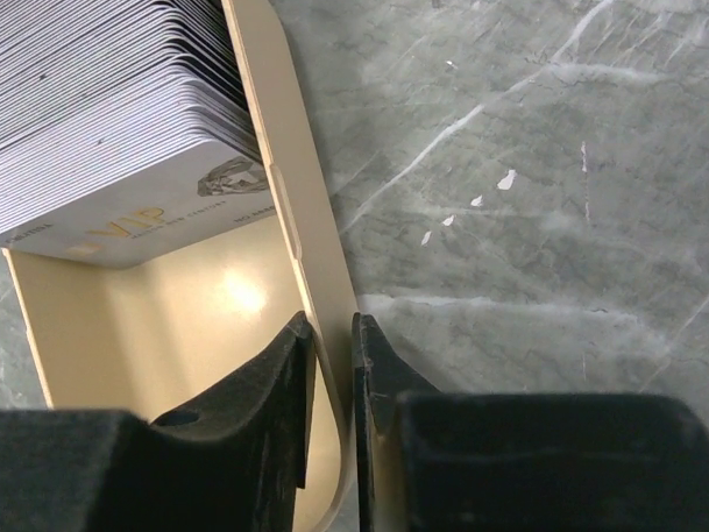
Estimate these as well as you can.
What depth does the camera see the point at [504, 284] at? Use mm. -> about 159 mm
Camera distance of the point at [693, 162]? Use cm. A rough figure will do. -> about 14 cm
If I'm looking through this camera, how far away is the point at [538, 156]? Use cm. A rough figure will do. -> about 15 cm
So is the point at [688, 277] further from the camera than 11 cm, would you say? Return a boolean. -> true
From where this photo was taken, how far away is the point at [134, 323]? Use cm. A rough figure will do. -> about 19 cm
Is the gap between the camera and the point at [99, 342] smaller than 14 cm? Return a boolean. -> false
